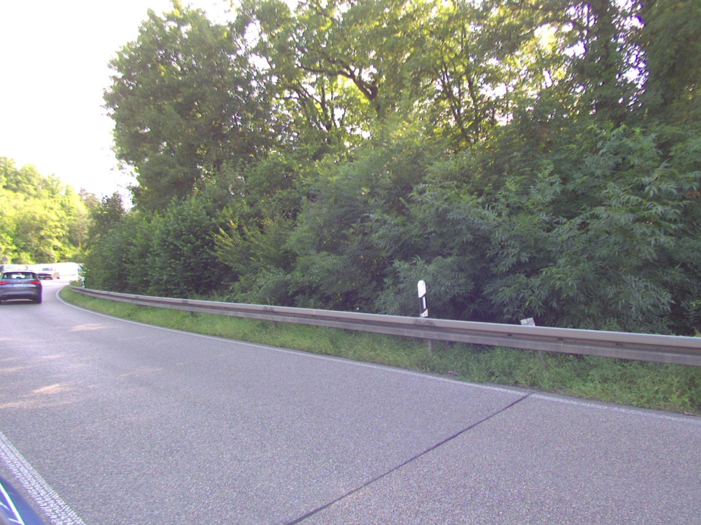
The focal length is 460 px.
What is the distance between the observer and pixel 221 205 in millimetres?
19397

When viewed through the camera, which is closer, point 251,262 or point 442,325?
point 442,325

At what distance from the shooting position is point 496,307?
7807 mm

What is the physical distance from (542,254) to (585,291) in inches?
35.9

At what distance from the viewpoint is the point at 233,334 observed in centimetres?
1029

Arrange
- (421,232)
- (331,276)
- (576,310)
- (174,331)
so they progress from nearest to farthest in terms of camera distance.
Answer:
(576,310) → (331,276) → (421,232) → (174,331)

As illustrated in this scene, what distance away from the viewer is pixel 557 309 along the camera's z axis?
6.63 metres

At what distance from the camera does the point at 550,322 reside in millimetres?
6620

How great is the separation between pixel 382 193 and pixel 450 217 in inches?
125

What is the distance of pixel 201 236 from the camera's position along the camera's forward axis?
1767 centimetres

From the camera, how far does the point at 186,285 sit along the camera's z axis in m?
17.4

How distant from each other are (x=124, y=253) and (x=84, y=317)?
7.34 m

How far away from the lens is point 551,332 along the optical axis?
5.70 m

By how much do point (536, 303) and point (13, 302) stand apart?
74.4 ft

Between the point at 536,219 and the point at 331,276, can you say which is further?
the point at 331,276

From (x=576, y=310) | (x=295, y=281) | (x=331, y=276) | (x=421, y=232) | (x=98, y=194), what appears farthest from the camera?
(x=98, y=194)

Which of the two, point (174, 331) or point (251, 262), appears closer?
point (174, 331)

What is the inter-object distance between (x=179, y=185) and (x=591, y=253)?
90.1ft

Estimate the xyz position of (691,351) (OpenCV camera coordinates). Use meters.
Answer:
(3.62, 0.92, 4.74)

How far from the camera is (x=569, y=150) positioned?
339 inches

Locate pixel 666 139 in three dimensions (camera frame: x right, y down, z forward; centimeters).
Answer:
(577, -219, 818)

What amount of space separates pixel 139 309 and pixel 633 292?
47.9 ft

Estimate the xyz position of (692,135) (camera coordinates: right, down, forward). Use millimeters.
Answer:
(6211, -2241, 8110)
